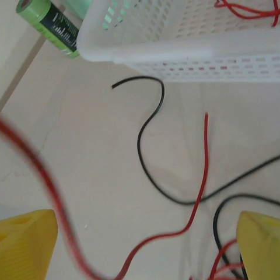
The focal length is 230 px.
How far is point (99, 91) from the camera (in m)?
0.35
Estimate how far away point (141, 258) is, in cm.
22.5
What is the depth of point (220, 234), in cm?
19.8
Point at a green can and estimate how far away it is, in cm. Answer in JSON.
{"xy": [52, 21], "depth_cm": 35.5}
